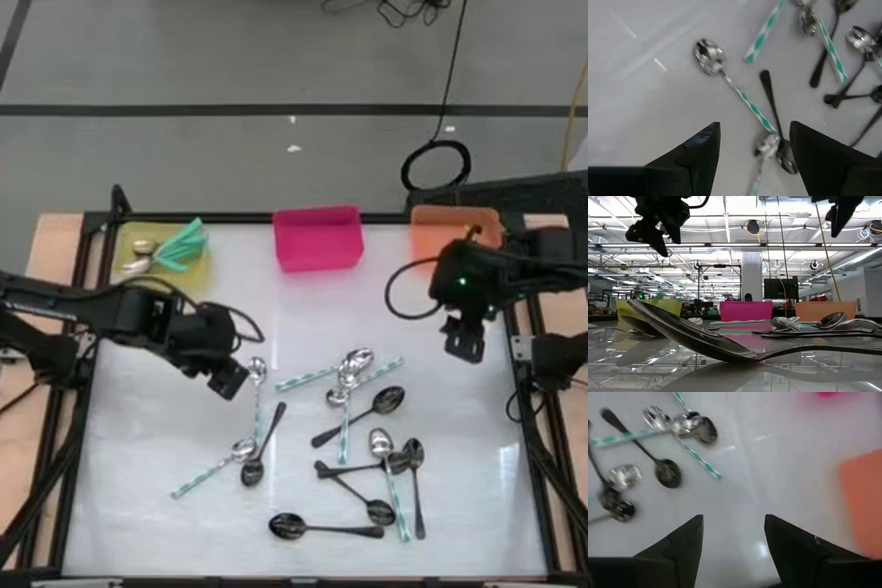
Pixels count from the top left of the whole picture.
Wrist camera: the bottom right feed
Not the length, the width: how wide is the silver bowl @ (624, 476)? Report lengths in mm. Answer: 54 mm
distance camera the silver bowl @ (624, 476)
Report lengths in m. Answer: The silver bowl @ (624, 476) sits about 0.317 m away.
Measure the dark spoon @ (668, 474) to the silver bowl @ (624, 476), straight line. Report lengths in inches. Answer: roughly 3.4 in
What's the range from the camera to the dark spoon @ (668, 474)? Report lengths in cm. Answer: Close to 30.0 cm.
